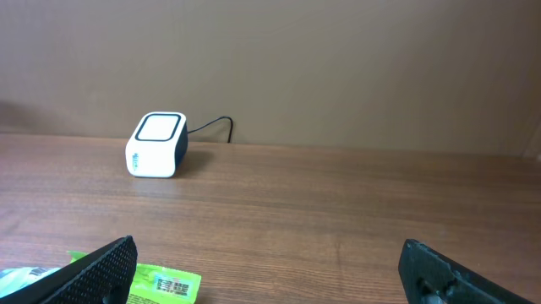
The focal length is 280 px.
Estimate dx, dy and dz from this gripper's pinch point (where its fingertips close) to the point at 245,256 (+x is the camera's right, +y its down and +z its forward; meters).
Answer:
(-0.027, 0.093, 0.237)

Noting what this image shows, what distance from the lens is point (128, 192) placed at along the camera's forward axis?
45.0 centimetres

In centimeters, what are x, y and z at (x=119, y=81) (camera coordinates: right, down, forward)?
(-32.7, -15.3, 60.1)

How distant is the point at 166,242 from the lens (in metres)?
0.35

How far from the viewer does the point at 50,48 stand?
0.58 m

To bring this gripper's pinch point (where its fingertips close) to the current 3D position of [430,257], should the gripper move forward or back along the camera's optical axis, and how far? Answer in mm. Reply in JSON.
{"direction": "back", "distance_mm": 17}

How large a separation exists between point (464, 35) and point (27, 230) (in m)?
0.78

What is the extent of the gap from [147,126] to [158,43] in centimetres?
18.0

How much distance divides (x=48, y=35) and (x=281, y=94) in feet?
1.65

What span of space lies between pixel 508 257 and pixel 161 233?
0.44 meters

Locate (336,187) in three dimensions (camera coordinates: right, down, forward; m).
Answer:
(0.117, 0.064, 0.474)

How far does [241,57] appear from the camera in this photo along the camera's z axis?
559 mm

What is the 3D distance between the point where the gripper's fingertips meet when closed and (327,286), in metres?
0.24

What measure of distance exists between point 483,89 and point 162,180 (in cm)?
65.2

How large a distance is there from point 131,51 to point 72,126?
0.833 ft

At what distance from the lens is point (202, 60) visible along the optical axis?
56.8 centimetres

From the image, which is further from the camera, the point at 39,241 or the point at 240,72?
the point at 240,72

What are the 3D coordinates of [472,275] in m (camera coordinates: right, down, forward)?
(0.050, 0.031, 0.067)

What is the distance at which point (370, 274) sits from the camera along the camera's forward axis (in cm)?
31.1

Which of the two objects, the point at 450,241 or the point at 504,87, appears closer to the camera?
the point at 450,241

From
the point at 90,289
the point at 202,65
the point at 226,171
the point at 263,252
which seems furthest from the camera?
the point at 202,65

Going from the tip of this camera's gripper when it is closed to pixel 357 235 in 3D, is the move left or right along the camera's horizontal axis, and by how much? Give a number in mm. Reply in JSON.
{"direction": "right", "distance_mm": 120}

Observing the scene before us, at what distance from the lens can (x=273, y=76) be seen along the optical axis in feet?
1.87

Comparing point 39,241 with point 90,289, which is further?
point 39,241

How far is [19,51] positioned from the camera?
1.927ft

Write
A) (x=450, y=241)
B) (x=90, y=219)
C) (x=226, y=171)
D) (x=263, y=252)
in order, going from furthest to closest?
(x=226, y=171)
(x=90, y=219)
(x=450, y=241)
(x=263, y=252)

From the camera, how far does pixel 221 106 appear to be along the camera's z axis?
60.8cm
